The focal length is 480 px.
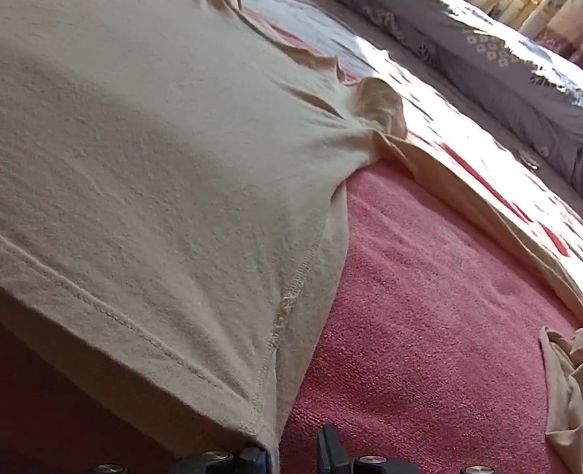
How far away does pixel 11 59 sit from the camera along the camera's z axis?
22.2cm

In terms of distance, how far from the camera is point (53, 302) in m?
0.123

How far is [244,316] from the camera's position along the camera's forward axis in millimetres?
169

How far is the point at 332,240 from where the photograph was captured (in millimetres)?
257

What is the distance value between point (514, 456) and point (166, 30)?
392 mm

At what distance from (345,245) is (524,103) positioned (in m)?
1.041

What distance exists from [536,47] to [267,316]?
1.444 meters

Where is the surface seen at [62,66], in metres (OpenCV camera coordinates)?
(-0.127, -0.101, 0.243)

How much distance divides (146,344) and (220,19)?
0.444 meters

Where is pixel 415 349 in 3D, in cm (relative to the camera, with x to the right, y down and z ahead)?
(6.1, 5.4, 22.8)

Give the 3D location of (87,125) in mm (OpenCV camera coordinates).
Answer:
(-96, -56, 215)

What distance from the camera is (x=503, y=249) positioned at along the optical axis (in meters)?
0.451

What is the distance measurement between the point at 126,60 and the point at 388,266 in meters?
0.211

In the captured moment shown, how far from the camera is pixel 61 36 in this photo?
0.896 ft

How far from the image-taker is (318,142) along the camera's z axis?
0.353m

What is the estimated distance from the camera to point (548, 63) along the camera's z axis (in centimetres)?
113.5

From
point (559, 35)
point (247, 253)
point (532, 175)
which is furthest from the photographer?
point (559, 35)

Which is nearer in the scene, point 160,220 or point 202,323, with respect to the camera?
point 202,323

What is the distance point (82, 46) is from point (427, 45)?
1.026m

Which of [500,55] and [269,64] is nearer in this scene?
[269,64]

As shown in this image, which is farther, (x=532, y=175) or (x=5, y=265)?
(x=532, y=175)

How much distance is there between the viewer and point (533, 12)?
2040 mm

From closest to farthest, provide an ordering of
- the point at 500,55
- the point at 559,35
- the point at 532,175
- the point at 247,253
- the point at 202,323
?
the point at 202,323
the point at 247,253
the point at 532,175
the point at 500,55
the point at 559,35
